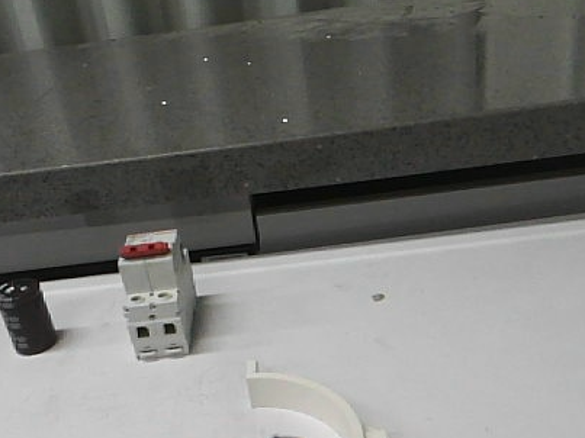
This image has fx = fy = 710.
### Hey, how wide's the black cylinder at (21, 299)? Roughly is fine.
3 centimeters

